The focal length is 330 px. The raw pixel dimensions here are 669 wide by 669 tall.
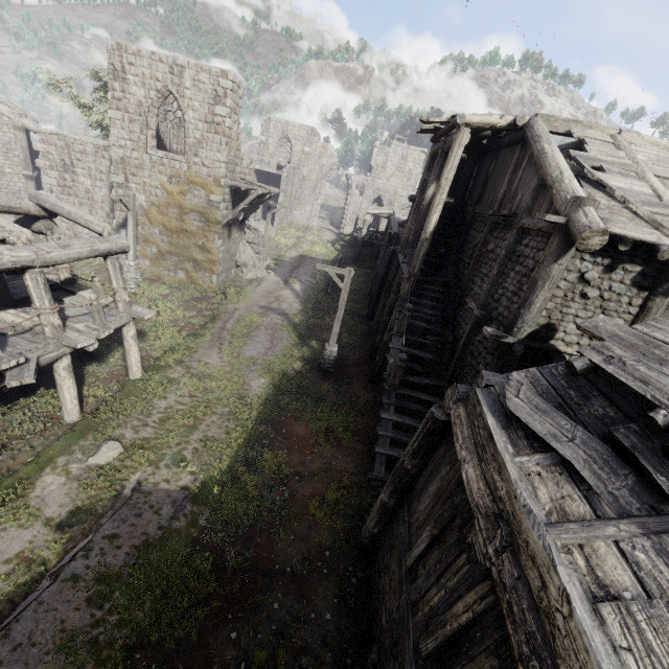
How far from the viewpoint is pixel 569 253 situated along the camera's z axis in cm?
756

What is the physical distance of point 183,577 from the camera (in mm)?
6602

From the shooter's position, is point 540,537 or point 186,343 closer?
point 540,537

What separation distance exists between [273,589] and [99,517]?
13.7ft

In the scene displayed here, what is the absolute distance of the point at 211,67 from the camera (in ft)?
53.5

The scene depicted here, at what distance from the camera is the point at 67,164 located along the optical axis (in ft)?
63.3

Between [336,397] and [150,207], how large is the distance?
15.2 meters

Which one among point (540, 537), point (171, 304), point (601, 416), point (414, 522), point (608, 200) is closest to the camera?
point (540, 537)

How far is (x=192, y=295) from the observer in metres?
19.6

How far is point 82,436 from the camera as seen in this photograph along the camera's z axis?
9398 millimetres

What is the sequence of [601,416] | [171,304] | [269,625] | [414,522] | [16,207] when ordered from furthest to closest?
[171,304] > [16,207] > [269,625] > [414,522] > [601,416]

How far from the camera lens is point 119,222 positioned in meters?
19.3

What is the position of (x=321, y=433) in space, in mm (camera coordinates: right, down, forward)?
(-457, 3454, 11695)

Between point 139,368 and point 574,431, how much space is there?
12.8 metres

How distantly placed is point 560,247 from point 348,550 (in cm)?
862

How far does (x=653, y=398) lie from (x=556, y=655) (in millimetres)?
2562

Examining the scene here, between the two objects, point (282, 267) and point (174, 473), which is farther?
point (282, 267)

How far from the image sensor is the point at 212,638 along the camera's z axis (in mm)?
6137

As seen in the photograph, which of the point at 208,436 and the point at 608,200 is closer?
the point at 608,200

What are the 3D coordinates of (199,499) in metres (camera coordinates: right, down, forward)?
(-3.41, 4.15, 8.43)

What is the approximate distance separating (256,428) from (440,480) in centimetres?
716

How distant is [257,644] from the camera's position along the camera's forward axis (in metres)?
6.13

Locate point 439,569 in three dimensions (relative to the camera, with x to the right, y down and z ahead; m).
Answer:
(1.40, 3.14, 4.47)
